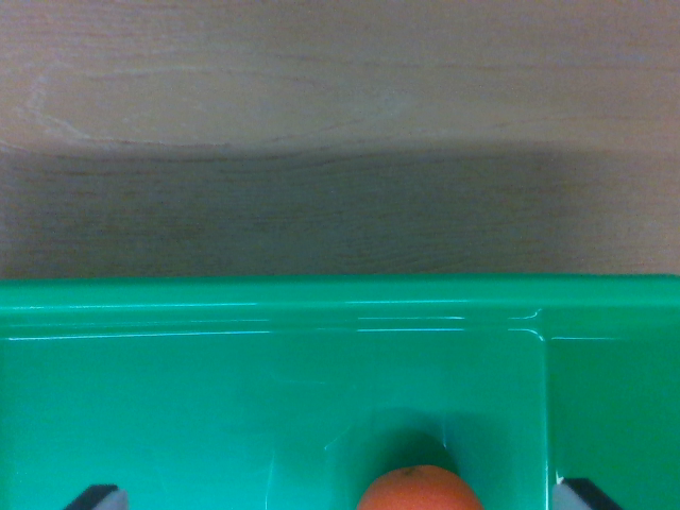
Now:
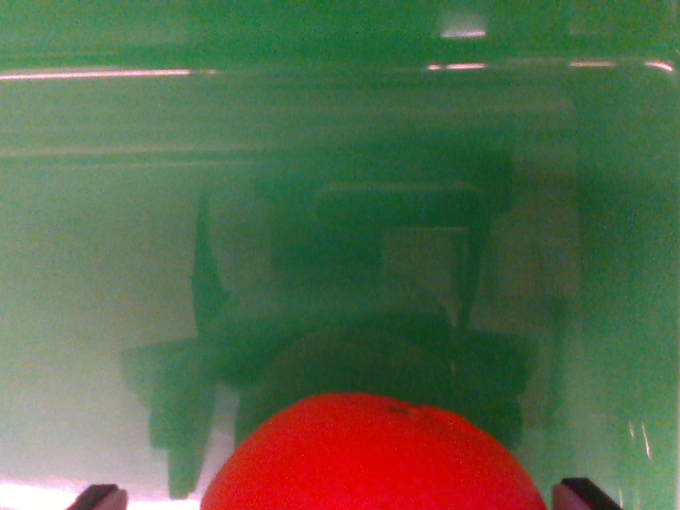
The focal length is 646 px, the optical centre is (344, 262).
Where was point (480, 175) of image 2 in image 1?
[461, 372]
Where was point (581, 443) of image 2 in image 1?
[505, 489]
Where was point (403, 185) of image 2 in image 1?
[428, 376]
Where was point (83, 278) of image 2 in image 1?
[294, 414]
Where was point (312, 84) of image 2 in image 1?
[392, 334]
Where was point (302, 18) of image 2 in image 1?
[388, 309]
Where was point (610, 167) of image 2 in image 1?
[515, 370]
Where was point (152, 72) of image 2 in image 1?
[327, 329]
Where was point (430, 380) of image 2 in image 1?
[440, 460]
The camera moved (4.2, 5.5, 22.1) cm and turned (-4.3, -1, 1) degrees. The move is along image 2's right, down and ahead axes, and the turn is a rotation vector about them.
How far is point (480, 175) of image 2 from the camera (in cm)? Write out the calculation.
Same point in image 1: (461, 372)
Lens distortion: small
Corrected for the turn = (461, 372) rotated by (4.3, 1, -1) degrees = (473, 321)
Parallax in y = 321 − 175 = 146 px
Pixels from centre = 321 − 262 = 59 px
Depth = (focal length × move down − pixels from centre × move ahead) ÷ parallax = (646 × 5.5 − 59 × 22.1) ÷ 146 = (3553 − 1303.9) ÷ 146 = 2249.1 ÷ 146 = 15.4 cm
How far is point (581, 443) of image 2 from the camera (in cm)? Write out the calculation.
Same point in image 1: (505, 489)
Lens distortion: small
Corrected for the turn = (505, 489) rotated by (4.3, 1, -1) degrees = (517, 434)
Parallax in x = 517 − 581 = -64 px
Pixels from centre = 517 − 344 = 173 px
Depth = (focal length × move right − pixels from centre × move ahead) ÷ parallax = (646 × 4.2 − 173 × 22.1) ÷ (-64) = (2713.2 − 3823.3) ÷ (-64) = -1110.1 ÷ (-64) = 17.3 cm
